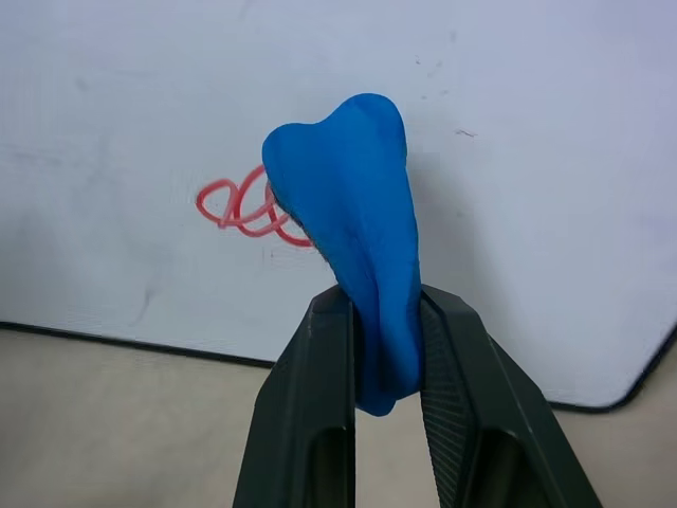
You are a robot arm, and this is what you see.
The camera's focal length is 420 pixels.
**Question:** How far is the drawings at (250,207) from where the picture was taken? Measure in centimeters.
**Answer:** approximately 15.4 centimeters

**Question:** Is point (125,257) more in the foreground than point (109,129)? Answer yes or no.
**Answer:** no

**Question:** What's the depth to point (535,179)? Measure in centimeters.
**Answer:** approximately 13.5 centimeters

**Question:** Does point (295,348) appear deeper in the image than point (613,155)? Answer yes or no.
**Answer:** no

